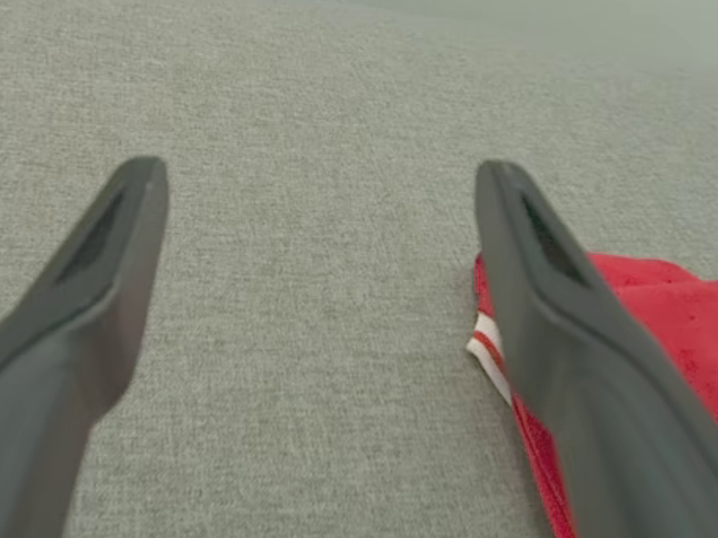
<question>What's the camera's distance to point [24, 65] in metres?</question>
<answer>0.292 m</answer>
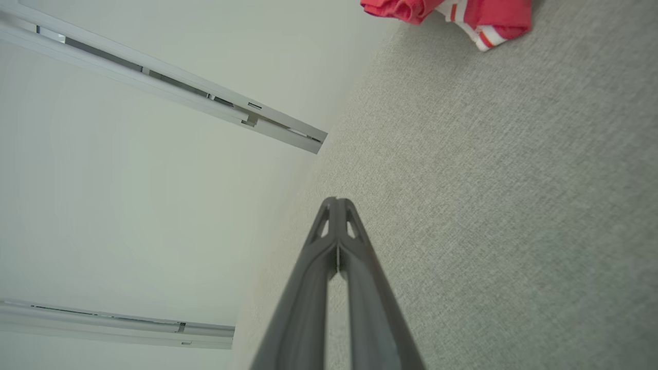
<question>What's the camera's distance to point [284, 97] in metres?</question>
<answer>0.640 m</answer>
